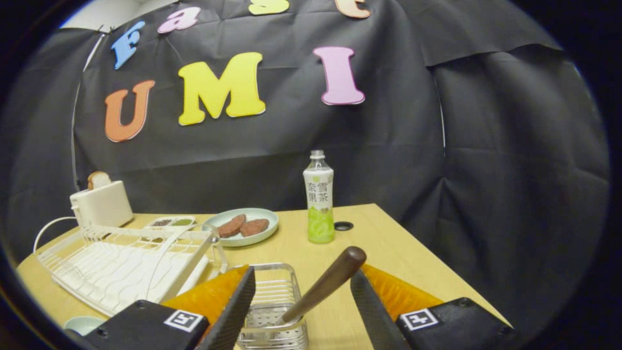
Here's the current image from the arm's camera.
Input: From this vantage point, how far off is pixel x=386, y=72?
Output: Around 70.4 centimetres.
Input: Can you see whether pixel x=358, y=276 or pixel x=388, y=192 is farther from the camera?
Output: Pixel x=388, y=192 is the farther one.
Input: Q: distance between the wooden spoon handle located at x=327, y=284 and pixel x=271, y=70?
Output: About 78.9 centimetres, straight-line.
Input: Can you tell how far pixel x=416, y=252 is from the camera?
Output: 34.2 centimetres or so.
Input: how far away is pixel x=271, y=70 from the camera in this shot
Output: The camera is 67.7 centimetres from pixel x=271, y=70.
Input: Depth estimate for the wooden spoon handle located at x=327, y=284, please.
Output: The depth is 11.1 centimetres.
